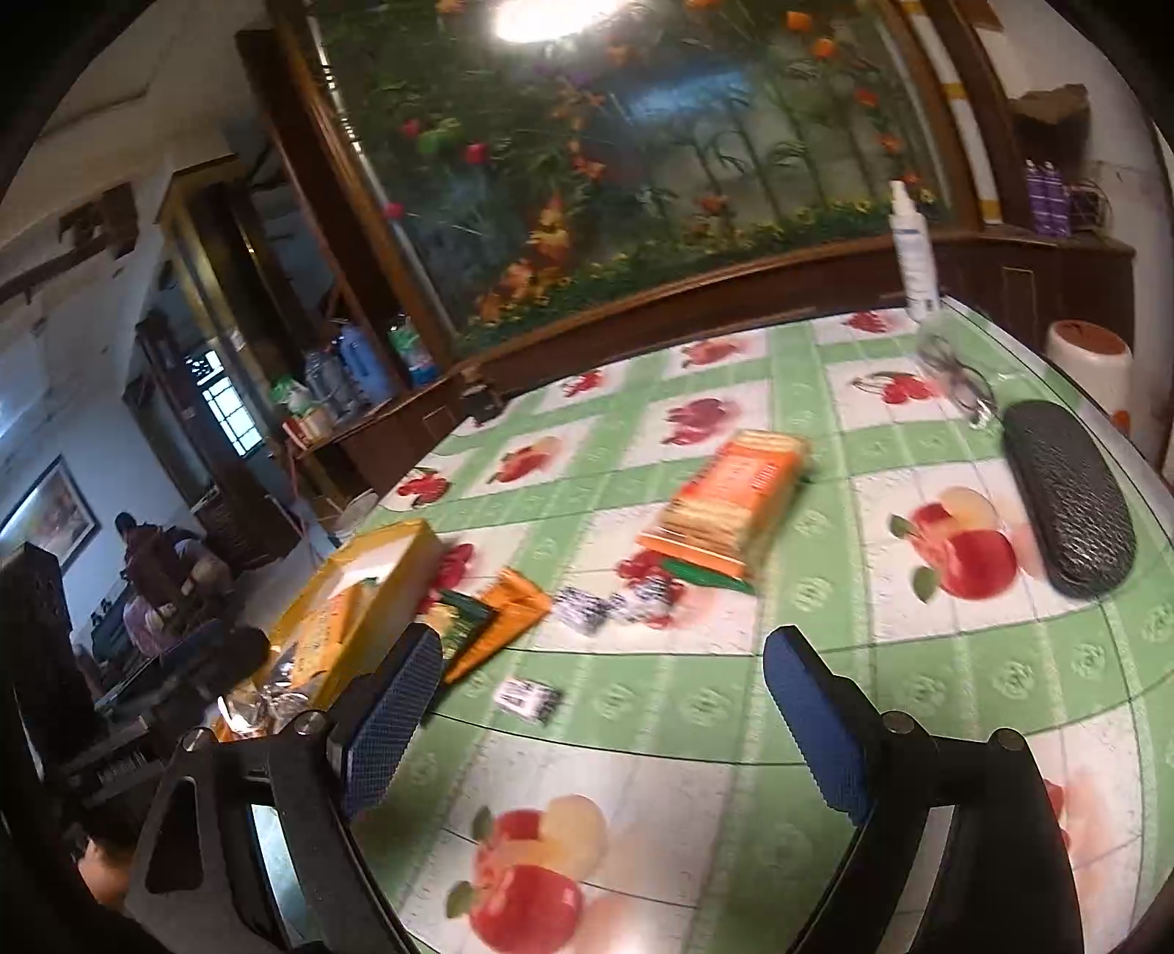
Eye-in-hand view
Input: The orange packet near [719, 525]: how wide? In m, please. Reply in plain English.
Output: Edge to edge, the orange packet near [719, 525] spans 0.060 m.
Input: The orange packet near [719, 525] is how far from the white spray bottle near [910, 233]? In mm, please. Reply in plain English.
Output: The segment joining the white spray bottle near [910, 233] and the orange packet near [719, 525] has a length of 438 mm.
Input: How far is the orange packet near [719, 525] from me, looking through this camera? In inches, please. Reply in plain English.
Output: Looking through the camera, the orange packet near [719, 525] is about 9.3 in away.
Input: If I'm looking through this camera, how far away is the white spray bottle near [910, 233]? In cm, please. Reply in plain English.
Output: The depth of the white spray bottle near [910, 233] is 34.6 cm.
